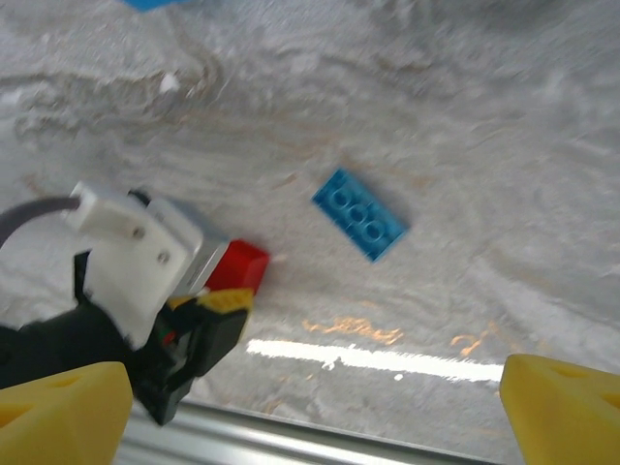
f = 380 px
If the light blue lego at (345, 201) is going to bump into the red lego at (242, 266) by moving sideways, it has to move which way in the picture, left or right? Answer in JSON.

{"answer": "left"}

Which arrow key, left or right, moves a cursor on this image from the red lego at (242, 266) toward the light blue lego at (345, 201)? Answer in JSON.

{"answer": "right"}

